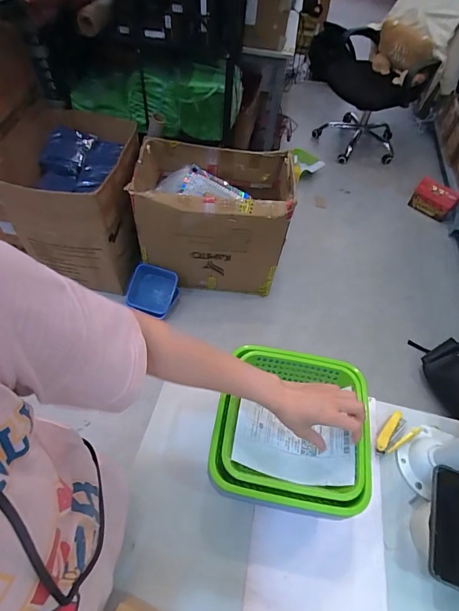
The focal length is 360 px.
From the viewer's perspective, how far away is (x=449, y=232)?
209.4 centimetres

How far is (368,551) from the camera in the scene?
560 mm

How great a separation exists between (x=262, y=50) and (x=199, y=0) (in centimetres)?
53.0

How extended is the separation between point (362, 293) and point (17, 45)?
1.710m

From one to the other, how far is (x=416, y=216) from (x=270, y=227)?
1.262m

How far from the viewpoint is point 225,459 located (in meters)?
0.503

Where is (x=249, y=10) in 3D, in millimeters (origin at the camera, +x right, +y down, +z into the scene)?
(75, -1130, 1384)

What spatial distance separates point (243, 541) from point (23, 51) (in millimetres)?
1647

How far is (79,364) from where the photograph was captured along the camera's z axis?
282 millimetres

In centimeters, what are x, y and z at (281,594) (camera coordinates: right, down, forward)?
(7.5, 41.5, 51.9)

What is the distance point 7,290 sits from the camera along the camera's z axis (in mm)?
222

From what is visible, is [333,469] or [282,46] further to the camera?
[282,46]

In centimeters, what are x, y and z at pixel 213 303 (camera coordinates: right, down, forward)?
(-7.7, -1.1, 174.9)

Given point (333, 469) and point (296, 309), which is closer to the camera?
point (333, 469)

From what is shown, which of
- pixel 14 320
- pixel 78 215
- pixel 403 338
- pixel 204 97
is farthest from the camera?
pixel 403 338

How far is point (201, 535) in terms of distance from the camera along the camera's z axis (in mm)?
553

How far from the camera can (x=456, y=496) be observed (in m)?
0.567

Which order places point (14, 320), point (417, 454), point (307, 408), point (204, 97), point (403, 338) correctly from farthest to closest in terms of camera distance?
1. point (403, 338)
2. point (204, 97)
3. point (417, 454)
4. point (307, 408)
5. point (14, 320)

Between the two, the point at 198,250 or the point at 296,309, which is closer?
the point at 198,250

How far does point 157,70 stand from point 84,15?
11.01 inches

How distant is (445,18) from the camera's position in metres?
2.072

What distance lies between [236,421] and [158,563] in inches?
9.29

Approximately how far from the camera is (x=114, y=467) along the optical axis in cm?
49.8
